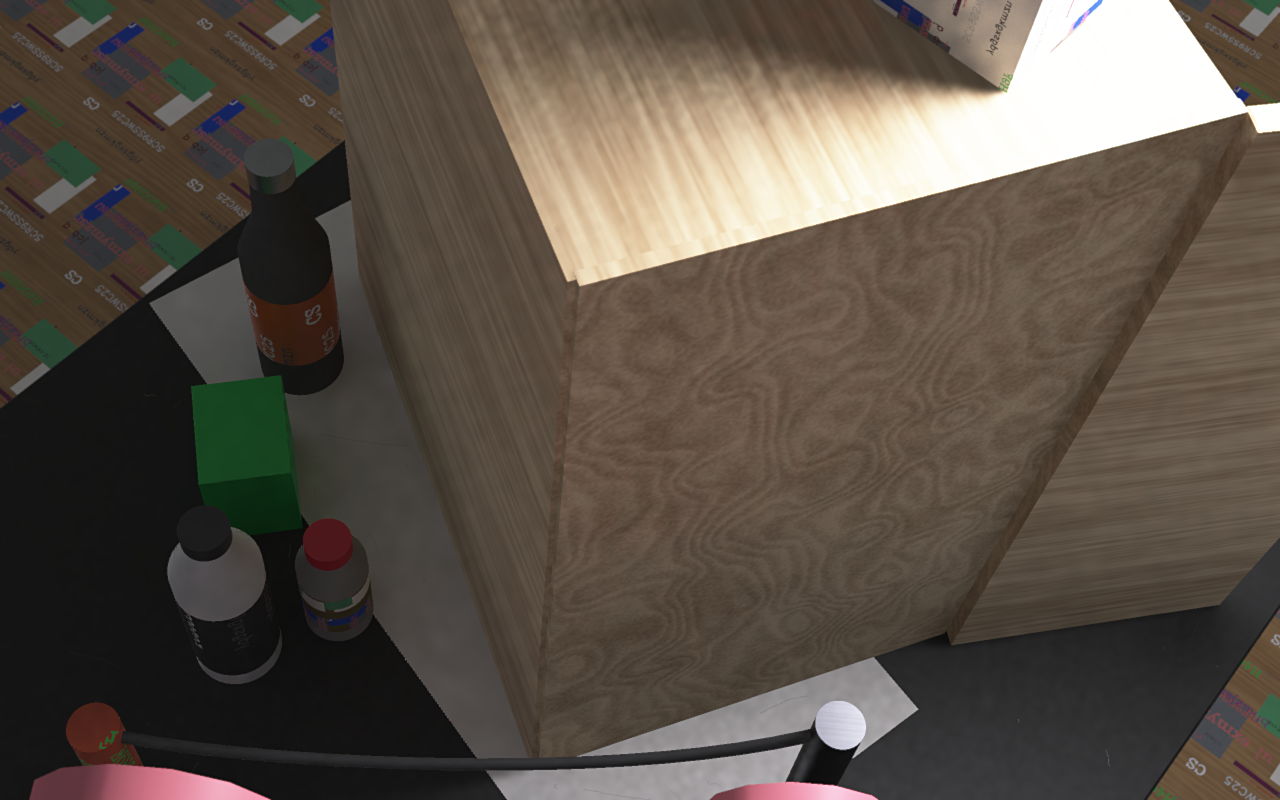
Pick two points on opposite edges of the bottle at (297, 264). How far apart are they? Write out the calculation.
Real size: about 5.8 cm
Edge pixels: (242, 275), (330, 258)
Apparent size = sqrt((330 - 242)^2 + (275 - 258)^2) = 90 px
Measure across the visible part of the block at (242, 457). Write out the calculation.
Real size: about 6.2 cm
Edge pixels: (197, 462), (293, 452)
Apparent size = sqrt((293 - 197)^2 + (462 - 452)^2) = 97 px
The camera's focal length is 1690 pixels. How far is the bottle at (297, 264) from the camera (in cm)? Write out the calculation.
Distance from the camera = focal length * real size / apparent size = 1690 * 5.8 / 90 = 108.9 cm
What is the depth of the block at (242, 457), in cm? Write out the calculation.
Distance from the camera = focal length * real size / apparent size = 1690 * 6.2 / 97 = 108.0 cm
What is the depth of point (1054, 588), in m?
1.099
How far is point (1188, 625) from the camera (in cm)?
118.1
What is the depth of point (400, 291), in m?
1.075
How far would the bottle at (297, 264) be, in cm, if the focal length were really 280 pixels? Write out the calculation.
Distance from the camera = focal length * real size / apparent size = 280 * 5.8 / 90 = 18.0 cm
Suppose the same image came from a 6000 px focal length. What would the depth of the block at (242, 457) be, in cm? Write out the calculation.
Distance from the camera = focal length * real size / apparent size = 6000 * 6.2 / 97 = 383.5 cm
